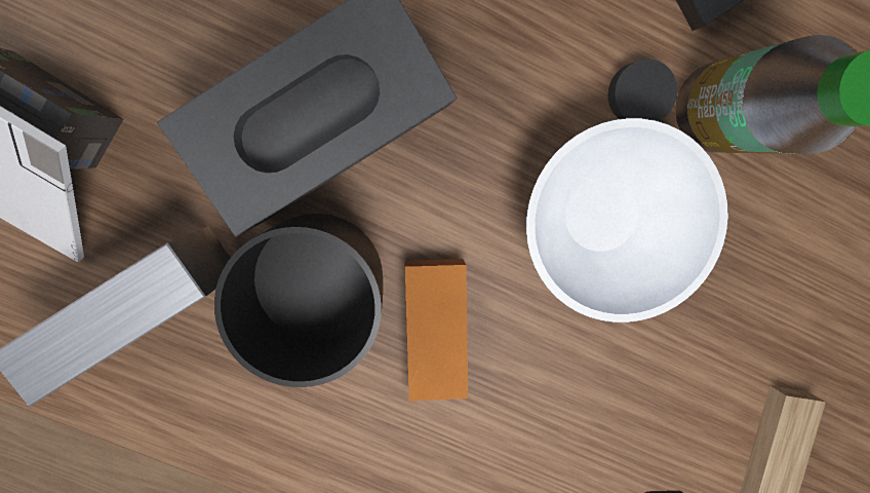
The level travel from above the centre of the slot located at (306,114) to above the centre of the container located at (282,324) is 9.3 centimetres.
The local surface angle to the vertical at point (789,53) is 30°.
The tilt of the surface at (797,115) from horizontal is 60°.
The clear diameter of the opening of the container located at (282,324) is 7.4 centimetres.
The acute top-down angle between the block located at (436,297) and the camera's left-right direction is 89°.
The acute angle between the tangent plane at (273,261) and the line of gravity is 90°.
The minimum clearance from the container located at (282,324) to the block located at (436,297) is 1.3 centimetres.
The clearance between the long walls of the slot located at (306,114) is 3.2 centimetres.
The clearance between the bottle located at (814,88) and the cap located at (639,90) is 0.6 centimetres.
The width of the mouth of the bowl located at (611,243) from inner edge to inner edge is 10.1 centimetres.
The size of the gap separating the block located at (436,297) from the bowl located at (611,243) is 4.0 centimetres.
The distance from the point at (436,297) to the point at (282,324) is 9.3 centimetres.
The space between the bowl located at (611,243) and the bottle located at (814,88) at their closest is 1.2 centimetres.
